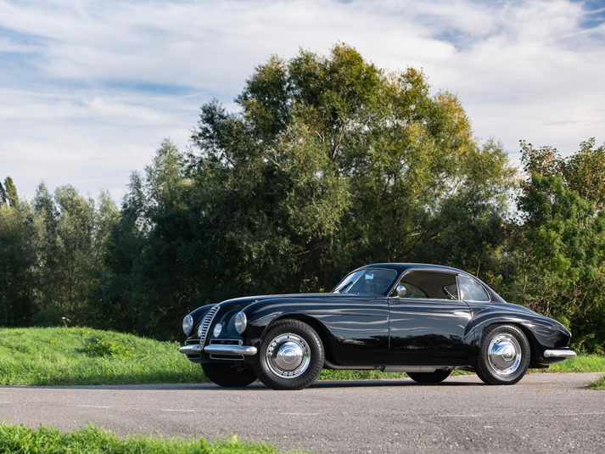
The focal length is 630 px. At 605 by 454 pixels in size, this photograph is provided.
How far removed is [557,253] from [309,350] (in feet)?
66.2

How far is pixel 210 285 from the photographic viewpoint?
38.1m

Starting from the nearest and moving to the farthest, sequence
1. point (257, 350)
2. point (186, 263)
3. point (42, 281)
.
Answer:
point (257, 350)
point (186, 263)
point (42, 281)

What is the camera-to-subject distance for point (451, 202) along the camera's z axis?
30.8m

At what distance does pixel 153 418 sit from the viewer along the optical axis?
5117 mm

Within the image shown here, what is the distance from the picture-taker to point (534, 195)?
26697 millimetres

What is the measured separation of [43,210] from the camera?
2532 inches

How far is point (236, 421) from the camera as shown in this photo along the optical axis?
4996 millimetres

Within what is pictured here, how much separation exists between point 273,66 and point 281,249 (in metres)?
11.1

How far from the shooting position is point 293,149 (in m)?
29.7

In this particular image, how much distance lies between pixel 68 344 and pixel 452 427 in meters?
22.0

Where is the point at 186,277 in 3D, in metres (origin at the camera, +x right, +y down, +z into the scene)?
(-7.38, 3.18, 40.19)

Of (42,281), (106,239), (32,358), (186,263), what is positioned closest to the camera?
(32,358)

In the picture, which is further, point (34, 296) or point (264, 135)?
point (34, 296)

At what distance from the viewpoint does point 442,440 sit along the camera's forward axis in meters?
4.30

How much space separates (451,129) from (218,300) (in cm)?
1653

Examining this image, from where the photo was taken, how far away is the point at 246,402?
6086mm

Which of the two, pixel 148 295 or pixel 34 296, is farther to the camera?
pixel 34 296

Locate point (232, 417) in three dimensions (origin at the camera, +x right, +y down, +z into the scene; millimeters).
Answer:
(-573, 1554, 5159)

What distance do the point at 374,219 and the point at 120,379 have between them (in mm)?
24422

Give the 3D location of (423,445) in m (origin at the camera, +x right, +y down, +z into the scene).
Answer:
(0.80, 1.43, 4.19)

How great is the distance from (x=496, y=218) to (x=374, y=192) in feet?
20.2

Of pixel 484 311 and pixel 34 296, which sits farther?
pixel 34 296
